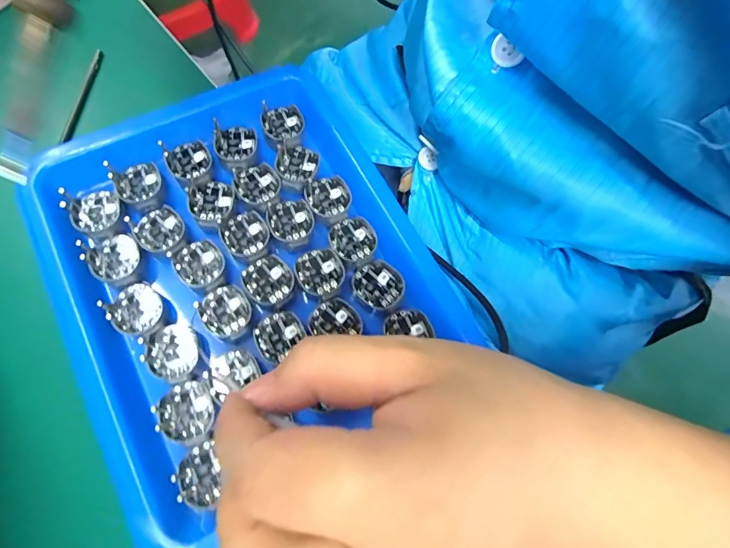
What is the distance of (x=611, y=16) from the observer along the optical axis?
17.5 cm

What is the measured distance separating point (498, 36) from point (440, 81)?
4.2cm

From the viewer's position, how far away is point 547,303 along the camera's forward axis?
0.964ft

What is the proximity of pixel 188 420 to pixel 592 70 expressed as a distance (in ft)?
0.822

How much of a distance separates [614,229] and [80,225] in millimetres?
302

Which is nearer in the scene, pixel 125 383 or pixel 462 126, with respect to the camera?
pixel 125 383

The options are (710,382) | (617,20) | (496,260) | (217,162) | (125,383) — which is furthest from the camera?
(710,382)

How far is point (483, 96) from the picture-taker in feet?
0.794

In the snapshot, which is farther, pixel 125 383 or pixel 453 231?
pixel 453 231

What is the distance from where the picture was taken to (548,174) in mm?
243

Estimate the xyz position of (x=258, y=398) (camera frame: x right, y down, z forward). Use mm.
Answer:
(-35, 41, 137)

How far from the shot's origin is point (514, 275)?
0.983 ft

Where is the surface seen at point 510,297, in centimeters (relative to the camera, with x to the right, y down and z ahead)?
(10.2, 1.7, 30.0)

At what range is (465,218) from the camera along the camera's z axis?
1.058 feet

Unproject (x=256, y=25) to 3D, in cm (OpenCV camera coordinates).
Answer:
(-28.5, -64.9, 106.1)

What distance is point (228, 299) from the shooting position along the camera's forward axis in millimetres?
216

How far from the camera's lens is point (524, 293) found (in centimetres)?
29.8

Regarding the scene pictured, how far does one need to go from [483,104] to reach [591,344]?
0.186 m

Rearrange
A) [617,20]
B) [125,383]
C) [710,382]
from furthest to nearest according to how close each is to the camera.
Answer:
[710,382] > [125,383] > [617,20]

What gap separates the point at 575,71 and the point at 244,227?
18.4 cm

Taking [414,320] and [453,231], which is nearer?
[414,320]

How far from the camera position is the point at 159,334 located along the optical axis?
0.206 metres

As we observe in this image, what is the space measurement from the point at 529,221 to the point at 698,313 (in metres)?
0.202
